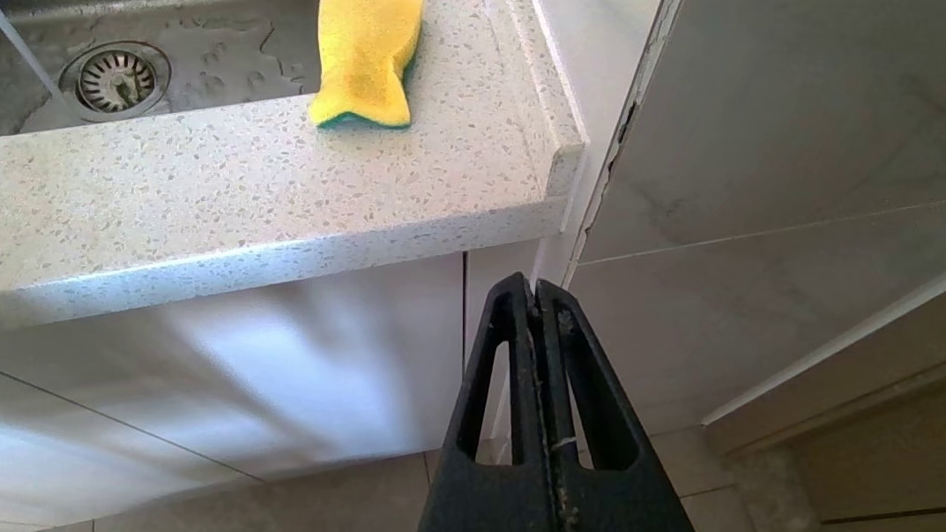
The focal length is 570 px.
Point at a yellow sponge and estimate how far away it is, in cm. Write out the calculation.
Location: (367, 27)
Opposite edges: (321, 58), (405, 66)
Apparent span = sqrt((405 - 321)**2 + (66 - 58)**2) = 84 px
Physical span ~ 4.8 cm
Distance from the camera = focal length * physical span / apparent span = 570 * 4.8 / 84 = 32.6 cm
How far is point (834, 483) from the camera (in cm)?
103.2
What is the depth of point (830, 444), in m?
1.009
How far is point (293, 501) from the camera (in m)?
1.142
